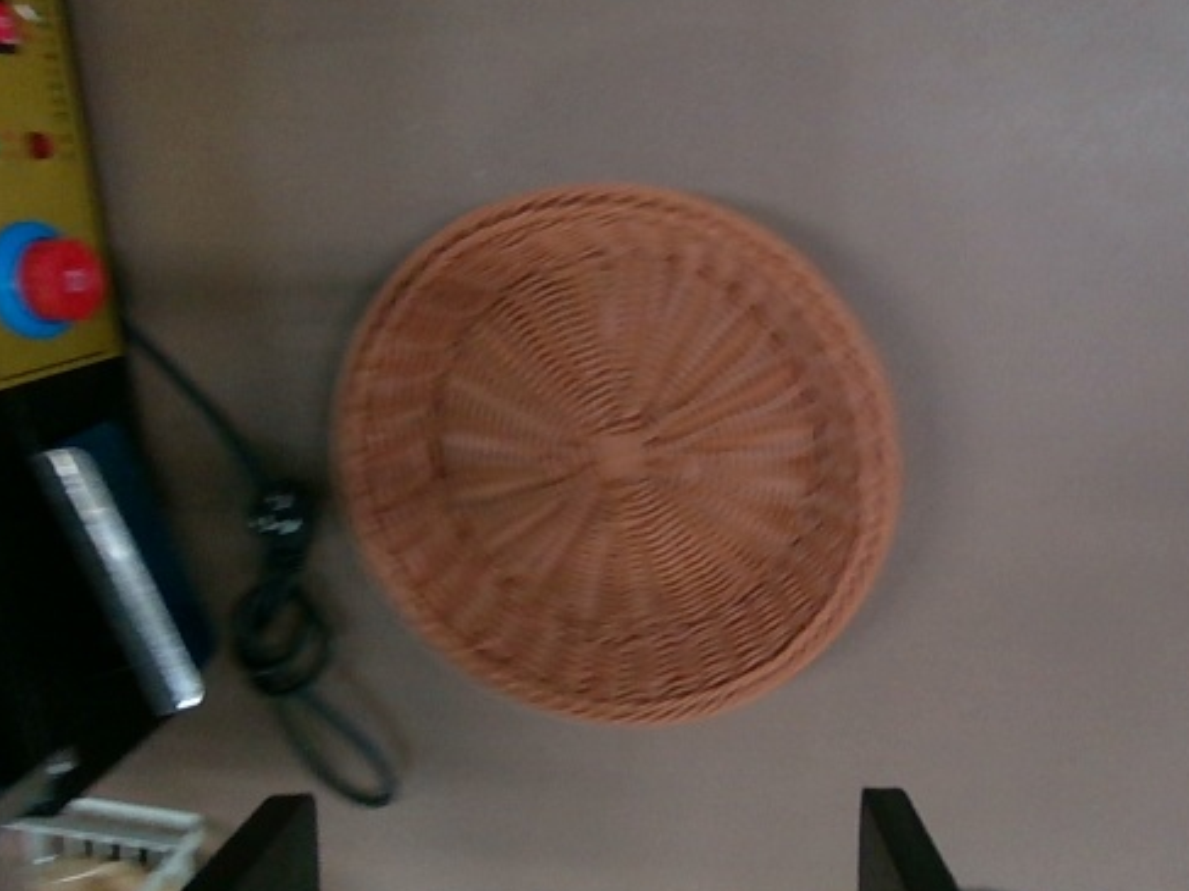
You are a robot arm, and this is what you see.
**Estimate the round wicker basket's real width, not how big it looks in the image.**
around 0.292 m

**How far back from the lens is the round wicker basket?**
around 0.530 m

